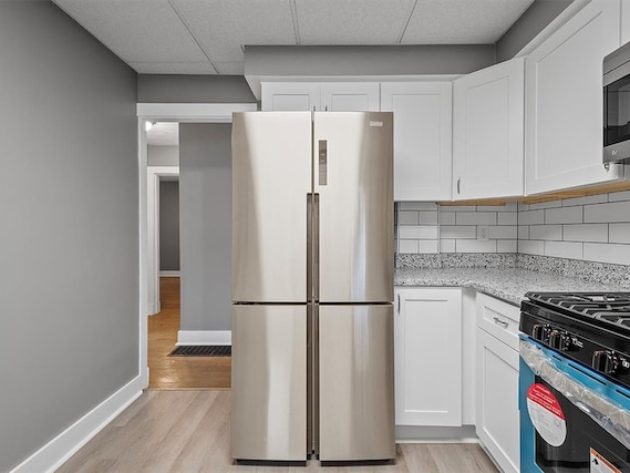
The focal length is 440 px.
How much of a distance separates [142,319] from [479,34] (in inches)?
117

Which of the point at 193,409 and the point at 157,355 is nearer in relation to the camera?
the point at 193,409

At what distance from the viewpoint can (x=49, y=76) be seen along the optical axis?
2.20 m

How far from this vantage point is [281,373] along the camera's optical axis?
2.19 meters

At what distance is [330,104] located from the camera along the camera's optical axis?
2.75 metres

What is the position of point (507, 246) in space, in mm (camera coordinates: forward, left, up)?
(2940, -1287, -67)

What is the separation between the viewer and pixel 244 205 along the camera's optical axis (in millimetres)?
2188

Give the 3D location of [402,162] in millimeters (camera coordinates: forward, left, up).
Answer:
(2716, -540, 458)

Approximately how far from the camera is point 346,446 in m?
2.18

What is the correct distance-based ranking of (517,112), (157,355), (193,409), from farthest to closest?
(157,355) > (193,409) > (517,112)

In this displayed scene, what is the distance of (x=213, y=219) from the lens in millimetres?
4454

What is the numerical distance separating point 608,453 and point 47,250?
2.38 metres

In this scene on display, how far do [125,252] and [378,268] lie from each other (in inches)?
72.3

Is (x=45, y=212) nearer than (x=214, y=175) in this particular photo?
Yes

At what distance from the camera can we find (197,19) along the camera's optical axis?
2.37 metres

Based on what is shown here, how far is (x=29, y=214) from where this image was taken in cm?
205

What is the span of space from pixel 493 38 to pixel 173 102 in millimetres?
2214

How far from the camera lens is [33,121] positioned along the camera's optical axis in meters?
2.09

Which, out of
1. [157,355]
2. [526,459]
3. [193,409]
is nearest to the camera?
[526,459]

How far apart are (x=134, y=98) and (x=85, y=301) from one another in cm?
154

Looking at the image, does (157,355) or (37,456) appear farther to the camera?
(157,355)

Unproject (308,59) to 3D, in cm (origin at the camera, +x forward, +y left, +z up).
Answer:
(272, 4, 109)

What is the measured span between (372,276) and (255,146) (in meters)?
0.87
